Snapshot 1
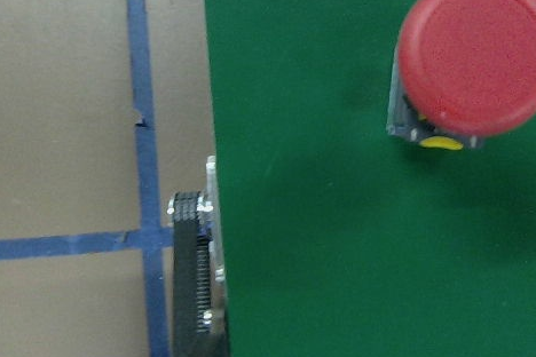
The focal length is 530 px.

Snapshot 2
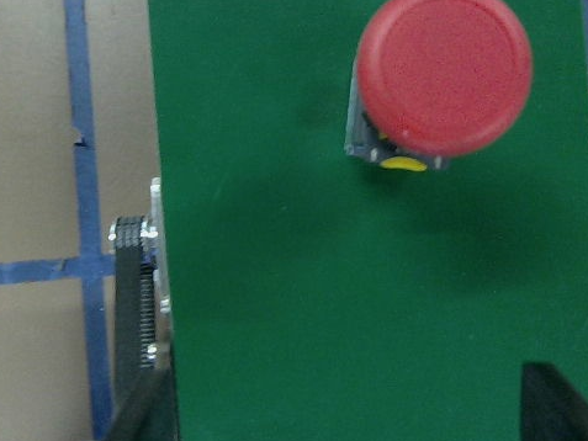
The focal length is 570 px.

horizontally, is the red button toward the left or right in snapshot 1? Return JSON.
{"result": "right"}
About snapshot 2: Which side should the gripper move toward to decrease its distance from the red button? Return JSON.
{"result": "right"}
